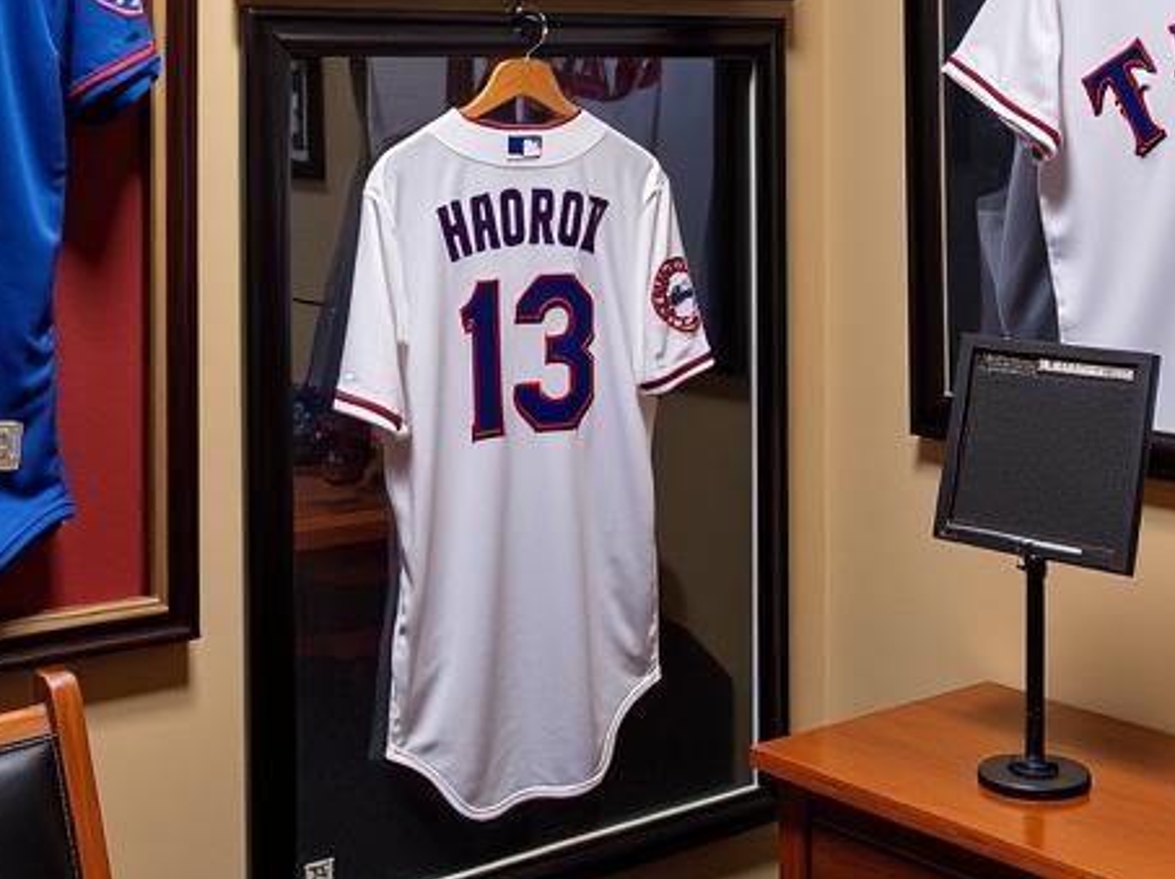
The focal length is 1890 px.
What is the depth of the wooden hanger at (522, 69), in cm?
282.8
